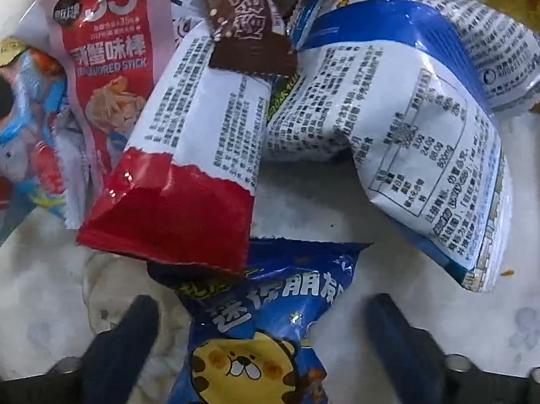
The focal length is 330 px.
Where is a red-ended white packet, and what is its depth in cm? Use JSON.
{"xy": [175, 202], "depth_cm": 7.5}
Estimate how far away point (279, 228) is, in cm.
12.0
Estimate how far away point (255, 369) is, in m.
0.087
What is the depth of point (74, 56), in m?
0.096
